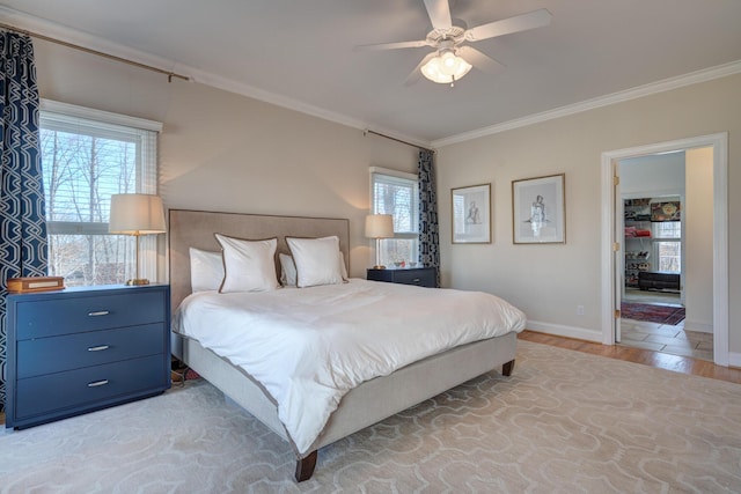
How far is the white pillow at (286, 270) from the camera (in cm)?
367.0
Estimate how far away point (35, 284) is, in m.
2.299
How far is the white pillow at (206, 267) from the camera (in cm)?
317.0
